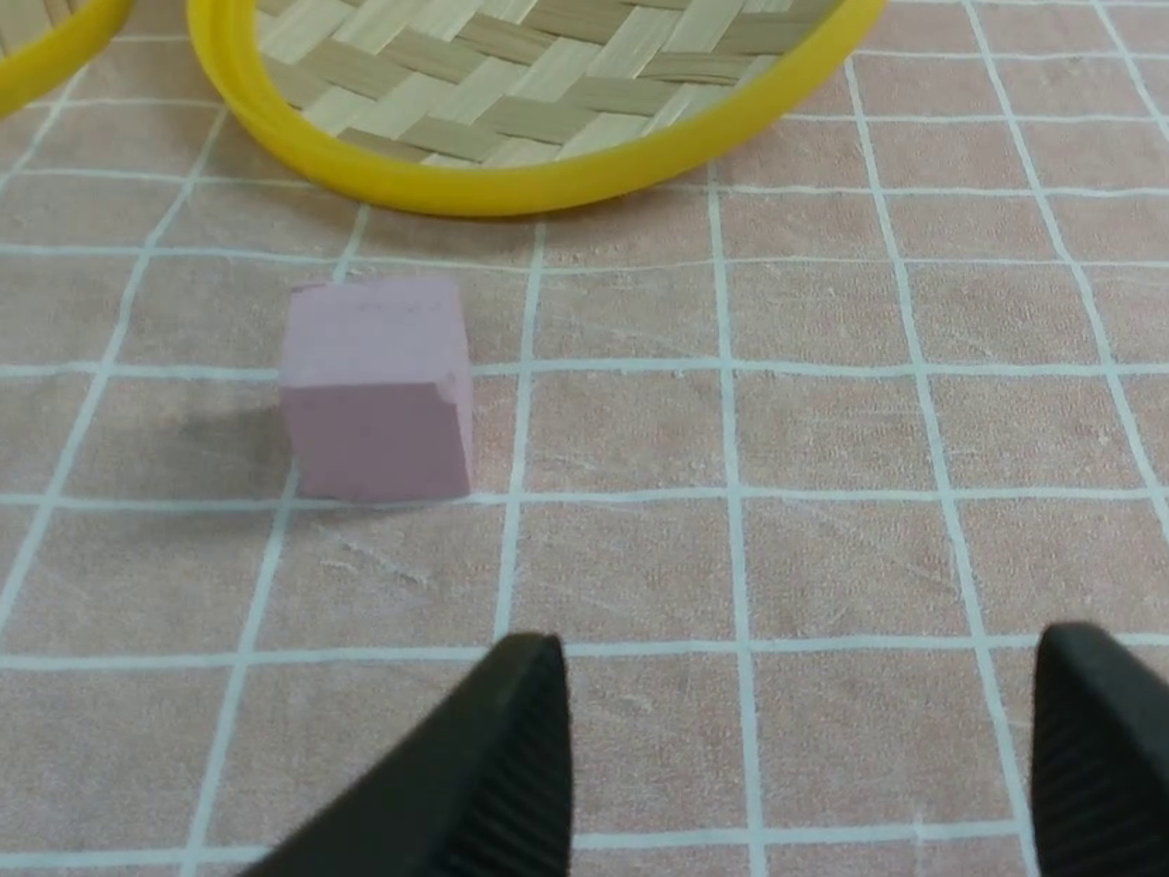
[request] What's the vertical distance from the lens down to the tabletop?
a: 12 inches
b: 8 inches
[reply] b: 8 inches
